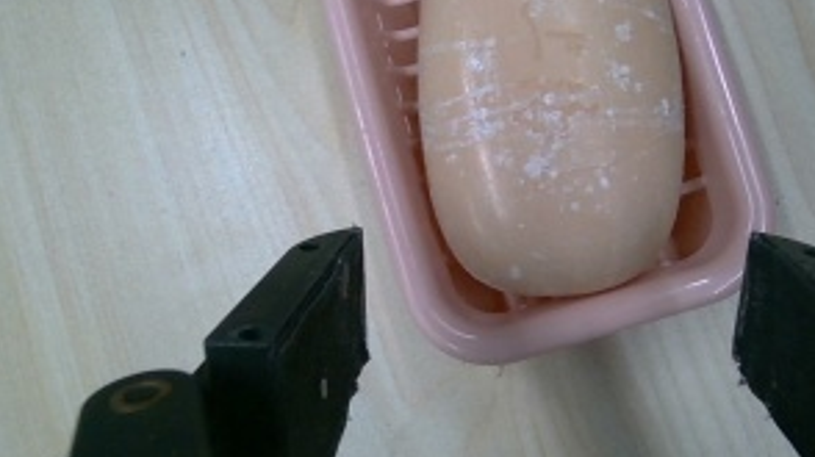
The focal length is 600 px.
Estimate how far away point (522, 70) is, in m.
0.125
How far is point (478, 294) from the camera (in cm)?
13.7
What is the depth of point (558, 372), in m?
0.163
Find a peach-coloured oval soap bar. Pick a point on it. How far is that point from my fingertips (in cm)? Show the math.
Where the fingertips would meet: pixel (540, 259), depth ≈ 11.2 cm
Peach-coloured oval soap bar: pixel (553, 112), depth ≈ 12.4 cm
Forward = object depth − fingertip depth = 12.4 − 11.2 = 1.2 cm
Right of the fingertips ≈ 0.4 cm
Down from the fingertips ≈ -2.9 cm
Distance = √(forward² + right² + down²) = √(1.2² + 0.4² + (-2.9)²) = 3.2 cm
